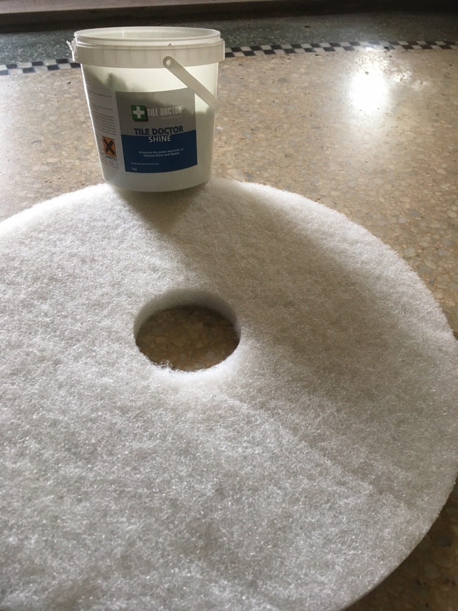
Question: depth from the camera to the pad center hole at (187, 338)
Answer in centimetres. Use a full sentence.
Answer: Relative to the camera, the pad center hole at (187, 338) sits at a depth of 53.6 centimeters.

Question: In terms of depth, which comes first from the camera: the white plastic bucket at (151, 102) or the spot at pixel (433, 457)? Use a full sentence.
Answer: The white plastic bucket at (151, 102) and the spot at pixel (433, 457) differ in depth, and the closer of them is the spot at pixel (433, 457).

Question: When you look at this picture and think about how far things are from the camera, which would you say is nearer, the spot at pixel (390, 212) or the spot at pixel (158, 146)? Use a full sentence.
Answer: Comparing how far the spot at pixel (390, 212) and the spot at pixel (158, 146) are from the camera, the nearer is the spot at pixel (158, 146).

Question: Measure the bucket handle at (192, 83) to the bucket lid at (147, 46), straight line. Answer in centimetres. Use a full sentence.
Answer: The distance separating the bucket handle at (192, 83) and the bucket lid at (147, 46) is roughly 4.7 centimeters.

